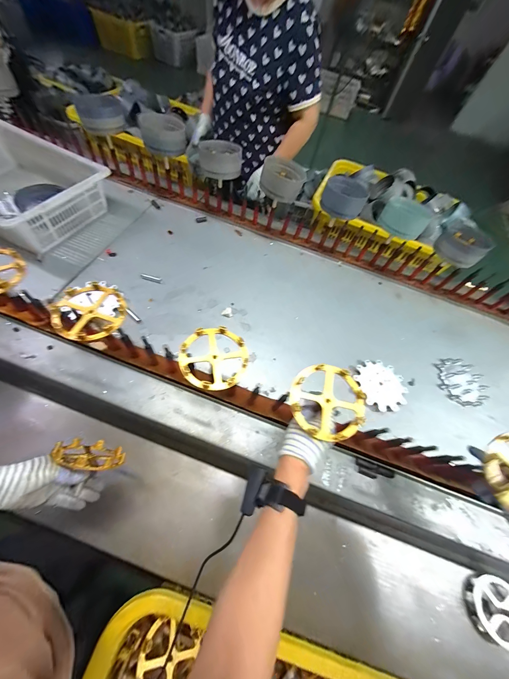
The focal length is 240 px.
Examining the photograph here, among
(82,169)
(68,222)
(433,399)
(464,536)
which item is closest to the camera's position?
(464,536)

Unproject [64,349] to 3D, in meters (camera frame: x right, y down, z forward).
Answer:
(-0.473, 0.025, 0.603)

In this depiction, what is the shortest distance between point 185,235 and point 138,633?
1045 millimetres

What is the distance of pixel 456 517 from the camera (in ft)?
1.81

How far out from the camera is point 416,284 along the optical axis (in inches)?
35.14

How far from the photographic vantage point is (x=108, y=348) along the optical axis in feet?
1.97

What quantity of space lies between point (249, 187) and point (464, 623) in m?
1.56

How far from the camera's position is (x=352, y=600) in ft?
1.87

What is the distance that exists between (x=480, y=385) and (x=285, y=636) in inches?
31.43

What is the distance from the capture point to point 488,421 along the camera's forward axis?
67.2 cm

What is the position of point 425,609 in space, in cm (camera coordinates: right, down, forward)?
(41.6, 65.7, 58.9)

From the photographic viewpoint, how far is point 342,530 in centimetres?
64.0

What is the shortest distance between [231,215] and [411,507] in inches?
41.04

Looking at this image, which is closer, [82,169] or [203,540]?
[203,540]

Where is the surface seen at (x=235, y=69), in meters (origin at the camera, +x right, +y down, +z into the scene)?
(-0.067, -0.932, 0.834)

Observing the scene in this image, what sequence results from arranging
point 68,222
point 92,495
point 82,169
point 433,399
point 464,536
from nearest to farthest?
1. point 92,495
2. point 464,536
3. point 433,399
4. point 68,222
5. point 82,169

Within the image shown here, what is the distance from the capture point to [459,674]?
53.2cm

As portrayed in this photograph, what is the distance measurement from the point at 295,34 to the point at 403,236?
0.70m

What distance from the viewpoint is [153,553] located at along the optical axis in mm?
576

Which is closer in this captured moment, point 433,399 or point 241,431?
point 241,431

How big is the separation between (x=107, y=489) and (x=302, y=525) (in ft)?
1.71

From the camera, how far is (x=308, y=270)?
89.0 centimetres
